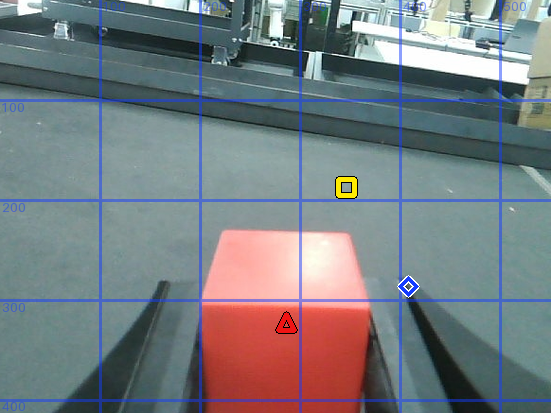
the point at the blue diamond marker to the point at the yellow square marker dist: 64.7 cm
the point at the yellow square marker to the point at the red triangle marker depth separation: 65.4 cm
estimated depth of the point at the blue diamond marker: 10.7 cm
